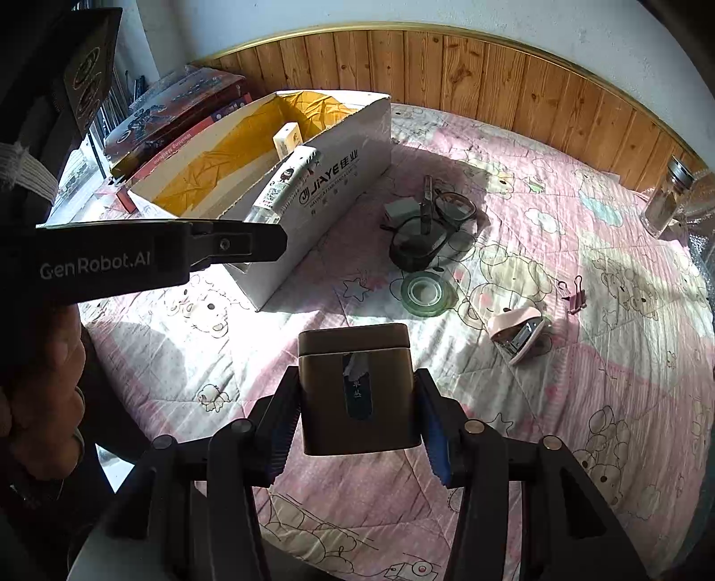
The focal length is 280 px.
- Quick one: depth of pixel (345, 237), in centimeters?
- 31.6 cm.
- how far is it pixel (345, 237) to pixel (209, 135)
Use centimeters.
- 27.4 cm.
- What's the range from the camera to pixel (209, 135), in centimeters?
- 31.3 cm.
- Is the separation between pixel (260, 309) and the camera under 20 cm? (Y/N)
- N.
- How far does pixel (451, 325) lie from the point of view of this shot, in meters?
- 0.248 m.
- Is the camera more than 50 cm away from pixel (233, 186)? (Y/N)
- N.
